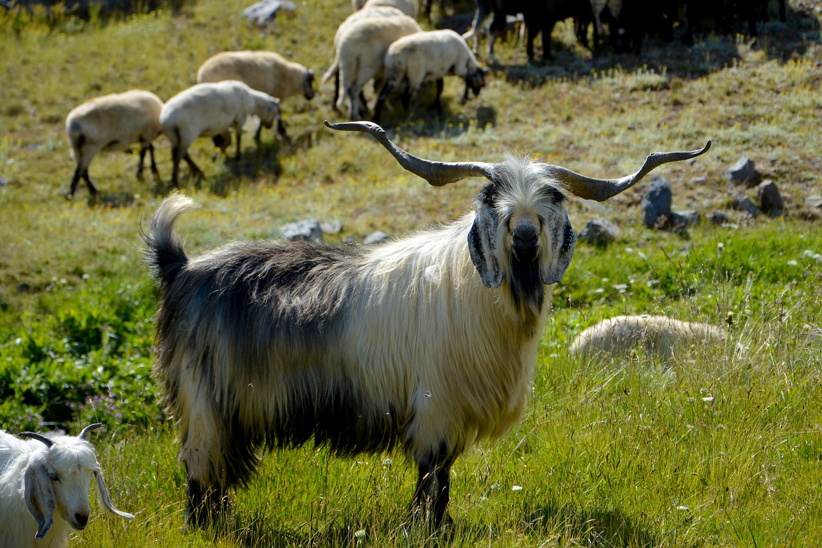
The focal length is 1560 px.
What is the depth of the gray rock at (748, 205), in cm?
1923.4
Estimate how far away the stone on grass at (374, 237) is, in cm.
1925.0
